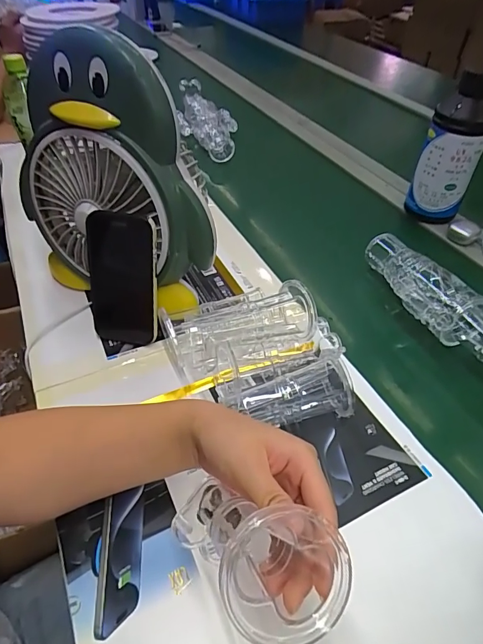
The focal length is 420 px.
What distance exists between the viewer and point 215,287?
1.907ft

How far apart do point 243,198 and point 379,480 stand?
3.602 ft

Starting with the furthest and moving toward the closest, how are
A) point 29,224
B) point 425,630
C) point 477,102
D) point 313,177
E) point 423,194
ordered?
point 313,177, point 29,224, point 423,194, point 477,102, point 425,630

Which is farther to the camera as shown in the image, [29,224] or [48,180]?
[29,224]

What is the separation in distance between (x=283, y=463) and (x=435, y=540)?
17.9 cm

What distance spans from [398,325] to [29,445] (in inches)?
18.20

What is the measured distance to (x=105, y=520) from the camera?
1.169 ft

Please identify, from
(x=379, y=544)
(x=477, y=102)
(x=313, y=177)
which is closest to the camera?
(x=379, y=544)

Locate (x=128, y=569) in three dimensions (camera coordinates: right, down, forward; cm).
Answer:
(-9.1, 19.8, 33.0)

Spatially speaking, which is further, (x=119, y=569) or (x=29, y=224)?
(x=29, y=224)

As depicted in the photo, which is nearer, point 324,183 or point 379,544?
point 379,544

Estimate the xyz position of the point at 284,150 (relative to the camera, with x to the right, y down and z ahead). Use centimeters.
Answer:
(11.3, -45.2, 110.3)

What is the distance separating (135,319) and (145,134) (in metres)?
0.38

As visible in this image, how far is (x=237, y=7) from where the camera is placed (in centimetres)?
191.1

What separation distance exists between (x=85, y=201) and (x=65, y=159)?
49 mm

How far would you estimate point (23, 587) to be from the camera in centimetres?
44.5

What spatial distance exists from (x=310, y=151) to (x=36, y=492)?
40.21 inches

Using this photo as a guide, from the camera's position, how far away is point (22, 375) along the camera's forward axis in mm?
775

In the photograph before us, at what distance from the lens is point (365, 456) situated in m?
0.40

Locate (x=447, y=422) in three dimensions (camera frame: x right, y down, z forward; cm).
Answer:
(24.4, 12.0, 49.3)

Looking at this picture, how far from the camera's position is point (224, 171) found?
1.22 m

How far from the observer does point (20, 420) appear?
353mm

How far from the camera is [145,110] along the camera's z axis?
16.99 inches
